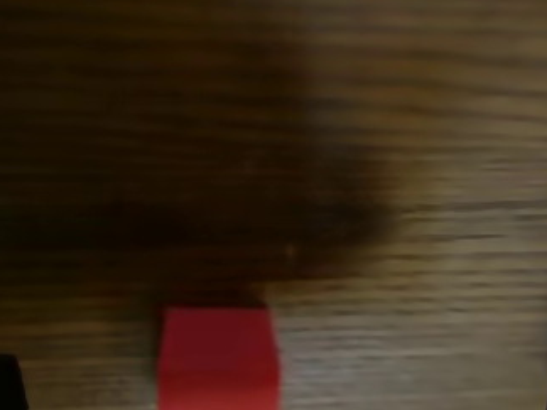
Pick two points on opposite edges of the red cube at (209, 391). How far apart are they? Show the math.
True size ≈ 2.4 cm
Opposite edges: (157, 391), (279, 391)
Size in pixels = 279 − 157 = 122 px
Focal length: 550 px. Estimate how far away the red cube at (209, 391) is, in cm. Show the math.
Distance = focal length × true size / size in pixels = 550 × 2.4 / 122 = 10.8 cm
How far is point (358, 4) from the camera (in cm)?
12.7
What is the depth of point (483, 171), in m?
0.14
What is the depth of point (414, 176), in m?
0.14
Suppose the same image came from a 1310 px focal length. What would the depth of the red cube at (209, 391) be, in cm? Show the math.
Distance = focal length × true size / size in pixels = 1310 × 2.4 / 122 = 25.8 cm
